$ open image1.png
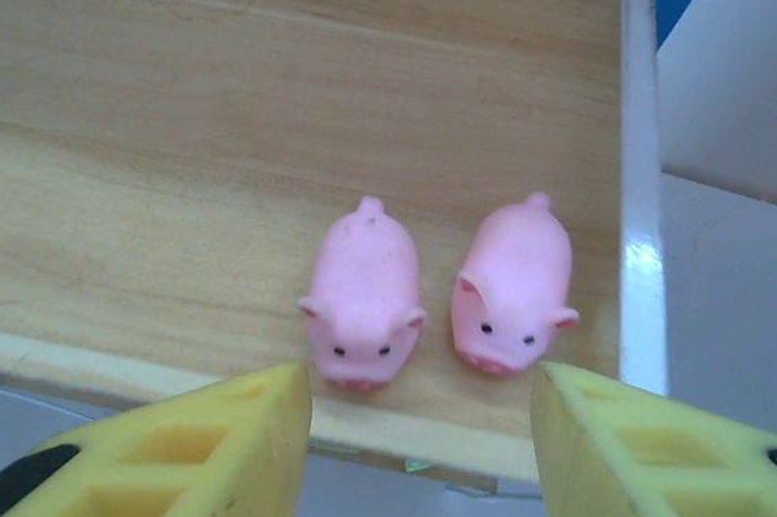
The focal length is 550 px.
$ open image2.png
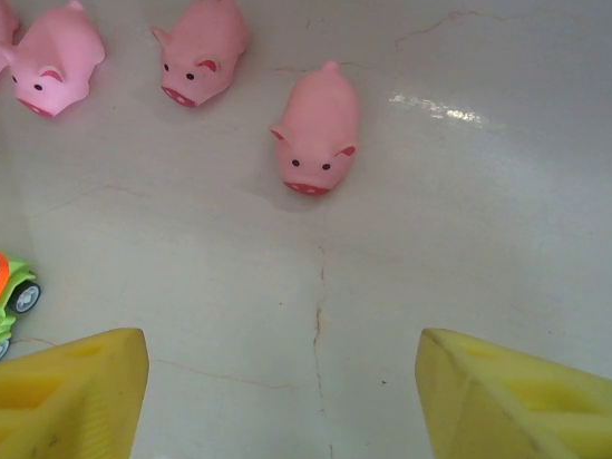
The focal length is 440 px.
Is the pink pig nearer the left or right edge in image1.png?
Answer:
Right
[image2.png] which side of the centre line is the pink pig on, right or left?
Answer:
Left
